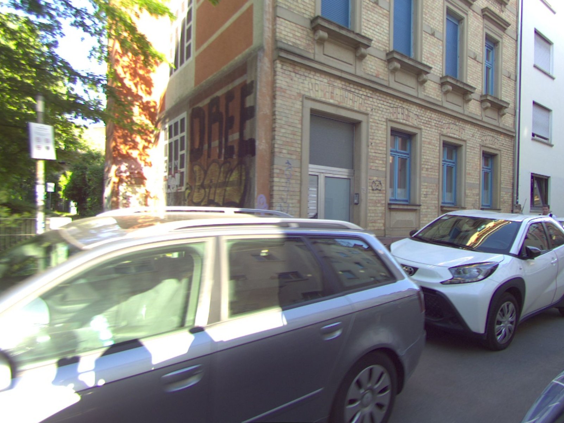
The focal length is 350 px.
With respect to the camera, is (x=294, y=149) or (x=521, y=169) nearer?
(x=294, y=149)

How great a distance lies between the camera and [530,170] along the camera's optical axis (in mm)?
13195

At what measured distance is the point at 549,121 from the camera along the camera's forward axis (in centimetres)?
1445

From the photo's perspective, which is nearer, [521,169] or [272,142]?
[272,142]

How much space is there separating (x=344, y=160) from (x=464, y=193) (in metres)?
4.77

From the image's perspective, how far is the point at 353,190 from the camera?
309 inches

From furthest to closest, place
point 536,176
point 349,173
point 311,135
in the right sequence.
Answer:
point 536,176, point 349,173, point 311,135

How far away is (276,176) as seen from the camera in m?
6.49

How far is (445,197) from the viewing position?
1033cm

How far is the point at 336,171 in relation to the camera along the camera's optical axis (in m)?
7.73

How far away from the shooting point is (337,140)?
8.06 metres

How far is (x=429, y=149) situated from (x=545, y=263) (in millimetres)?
5382

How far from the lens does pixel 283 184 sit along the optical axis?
6.59 meters

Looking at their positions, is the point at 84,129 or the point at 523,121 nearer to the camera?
the point at 84,129

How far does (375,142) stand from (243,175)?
10.8 feet

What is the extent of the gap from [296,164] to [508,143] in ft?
30.6

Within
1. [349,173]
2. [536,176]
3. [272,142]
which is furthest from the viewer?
[536,176]

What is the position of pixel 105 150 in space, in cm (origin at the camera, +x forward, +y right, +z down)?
(1263, -637, -212)

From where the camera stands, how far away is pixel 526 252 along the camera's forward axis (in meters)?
4.30

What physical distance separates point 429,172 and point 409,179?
647mm

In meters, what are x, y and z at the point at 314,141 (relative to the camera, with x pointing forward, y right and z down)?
(7.32, 0.69, -1.40)

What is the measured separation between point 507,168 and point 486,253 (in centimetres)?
970

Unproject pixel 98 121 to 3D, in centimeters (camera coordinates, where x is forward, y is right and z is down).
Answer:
(654, -344, -162)
